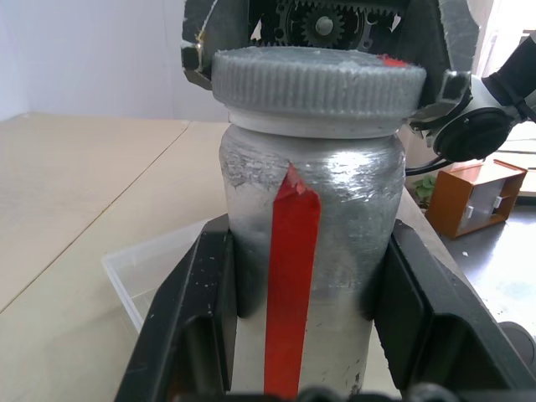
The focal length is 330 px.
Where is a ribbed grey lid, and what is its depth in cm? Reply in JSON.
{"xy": [280, 79], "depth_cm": 5.7}
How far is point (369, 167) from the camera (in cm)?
6.4
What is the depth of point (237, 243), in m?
0.08
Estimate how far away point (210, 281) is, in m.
0.06
